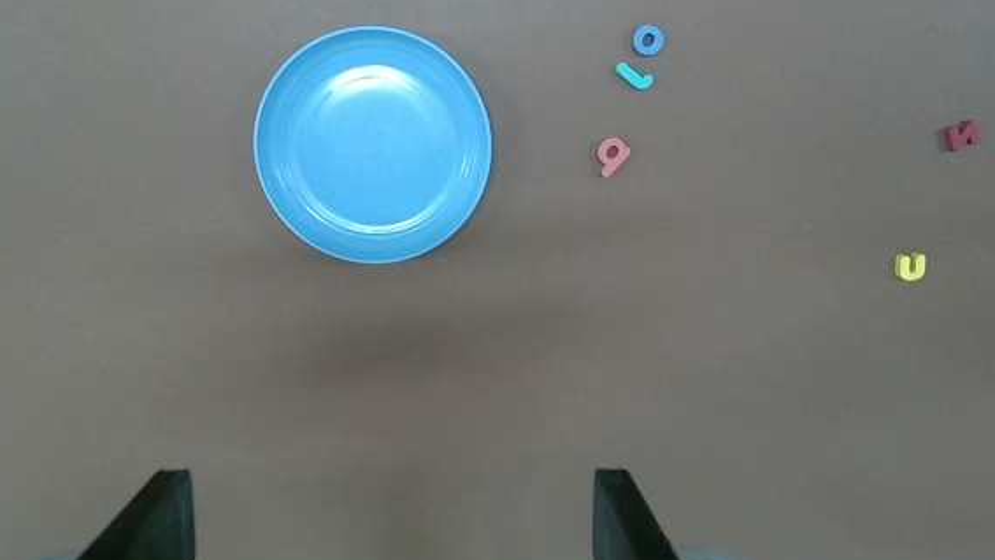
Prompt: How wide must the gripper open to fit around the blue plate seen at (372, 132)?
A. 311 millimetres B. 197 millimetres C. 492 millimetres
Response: B

